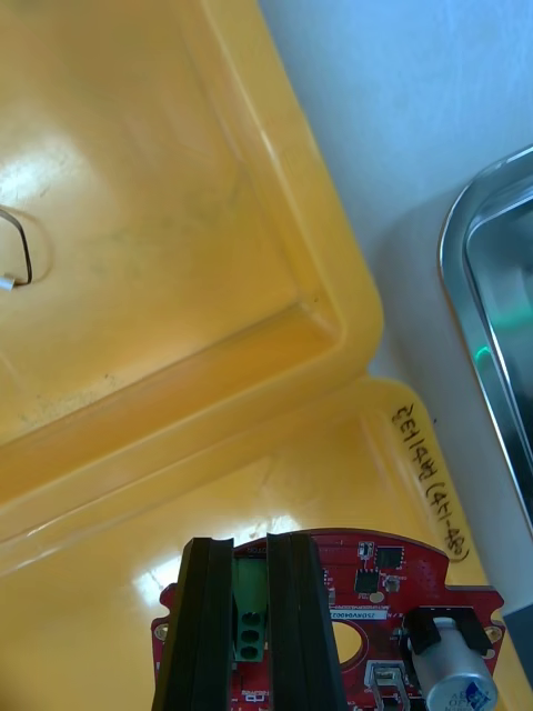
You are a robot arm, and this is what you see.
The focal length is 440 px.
The board at pixel (371, 578): more than 6.2 centimetres from the lens or not?
Answer:
yes
Pixel (66, 580): more than 41 centimetres from the lens or not?
Answer:
no
Pixel (118, 639): more than 40 centimetres from the lens or not?
Answer:
no
Pixel (474, 682): more than 20 centimetres from the lens or not?
Answer:
no
Pixel (19, 553): more than 30 centimetres from the lens or not?
Answer:
no
Pixel (382, 387): more than 40 centimetres from the lens or not?
Answer:
no
I need the actual distance from pixel (19, 553) to the board at pixel (371, 578), not the on-screen one. [centimeters] Number only.
Answer:
14.9
